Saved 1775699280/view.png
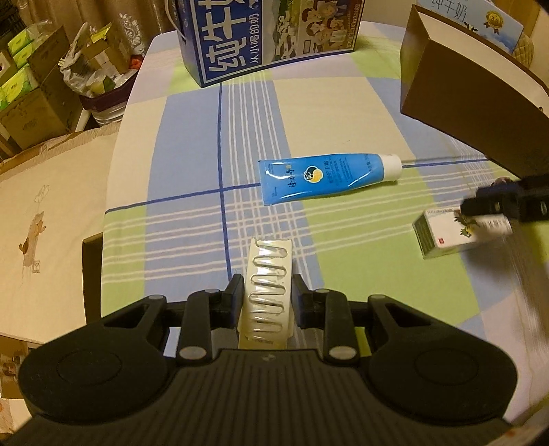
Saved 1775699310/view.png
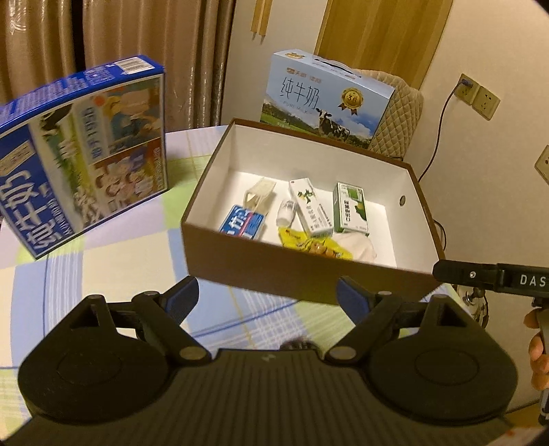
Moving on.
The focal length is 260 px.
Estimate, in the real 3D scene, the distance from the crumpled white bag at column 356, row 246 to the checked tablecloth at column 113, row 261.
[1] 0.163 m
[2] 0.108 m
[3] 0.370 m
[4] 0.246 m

[3] 0.370 m

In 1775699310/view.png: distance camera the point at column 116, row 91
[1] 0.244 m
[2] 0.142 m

[1] 0.244 m

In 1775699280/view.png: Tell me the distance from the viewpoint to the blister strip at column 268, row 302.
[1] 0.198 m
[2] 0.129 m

[2] 0.129 m

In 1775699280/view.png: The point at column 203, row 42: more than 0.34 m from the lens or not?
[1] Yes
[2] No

[2] No

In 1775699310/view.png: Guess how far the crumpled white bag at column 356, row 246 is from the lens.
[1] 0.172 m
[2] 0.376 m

[2] 0.376 m

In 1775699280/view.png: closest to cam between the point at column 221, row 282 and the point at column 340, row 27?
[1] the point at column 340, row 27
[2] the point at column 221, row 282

[2] the point at column 221, row 282

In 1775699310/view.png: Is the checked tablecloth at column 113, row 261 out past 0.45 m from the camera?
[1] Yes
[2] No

[2] No

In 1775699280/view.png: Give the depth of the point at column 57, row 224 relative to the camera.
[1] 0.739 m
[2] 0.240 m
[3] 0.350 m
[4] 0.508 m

[4] 0.508 m

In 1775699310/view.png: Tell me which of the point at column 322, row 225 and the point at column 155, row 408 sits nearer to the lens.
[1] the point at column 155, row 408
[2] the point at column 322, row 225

[1] the point at column 155, row 408

